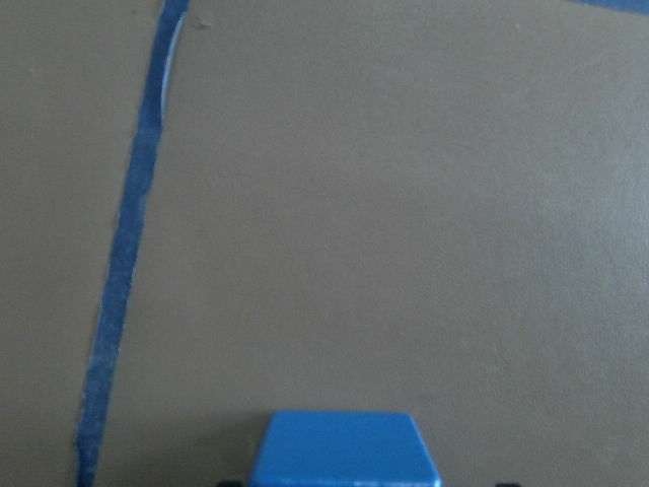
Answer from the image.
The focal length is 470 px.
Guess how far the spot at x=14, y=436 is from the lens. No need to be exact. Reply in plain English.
Its depth is about 17 cm.
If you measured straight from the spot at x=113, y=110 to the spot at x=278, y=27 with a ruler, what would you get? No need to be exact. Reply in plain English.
Best guess: 7 cm.
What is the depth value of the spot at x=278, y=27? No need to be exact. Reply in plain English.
It's roughly 17 cm from the lens.
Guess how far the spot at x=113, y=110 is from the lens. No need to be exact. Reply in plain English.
It's about 17 cm away.
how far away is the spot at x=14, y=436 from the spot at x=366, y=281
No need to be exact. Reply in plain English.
It comes to 14 cm.
